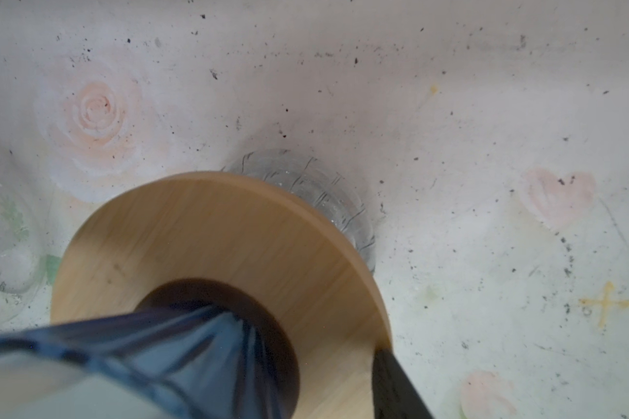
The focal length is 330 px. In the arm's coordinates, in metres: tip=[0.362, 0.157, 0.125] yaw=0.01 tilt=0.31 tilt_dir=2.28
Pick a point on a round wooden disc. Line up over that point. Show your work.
Round wooden disc: at (208, 224)
Spot straight below the gripper: (313, 359)
Error right in the image ≈ -0.032 m
Error up in the image ≈ 0.037 m
Image right, in the arm's axes = (cos(yaw), sin(yaw)) = (cos(0.01), sin(0.01)) = (1.000, 0.010)
Image up, in the arm's axes = (-sin(yaw), cos(yaw)) = (-0.010, 1.000)
Move = error right × image right + error up × image up = -0.032 × (1.000, 0.010) + 0.037 × (-0.010, 1.000) = (-0.032, 0.037) m
Goal = tip + move = (0.362, 0.157) + (-0.032, 0.037) = (0.330, 0.194) m
Length of the move = √((-0.032)² + 0.037²) = 0.049 m
Lined up to begin with (within 0.02 m)? 0.049 ≥ 0.02, so no
